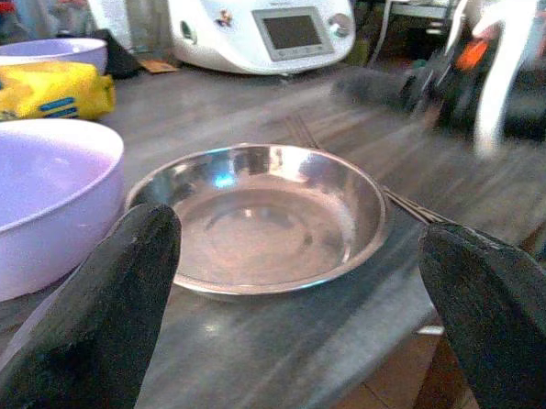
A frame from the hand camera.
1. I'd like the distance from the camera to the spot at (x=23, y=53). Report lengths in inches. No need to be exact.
19 in
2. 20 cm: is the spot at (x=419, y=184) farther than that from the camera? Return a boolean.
True
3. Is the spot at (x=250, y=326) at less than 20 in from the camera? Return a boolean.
True
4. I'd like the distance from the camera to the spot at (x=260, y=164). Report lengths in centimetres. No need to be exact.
28 cm
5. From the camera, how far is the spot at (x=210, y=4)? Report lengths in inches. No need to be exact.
20 in
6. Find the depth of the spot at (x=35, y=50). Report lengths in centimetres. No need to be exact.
51 cm
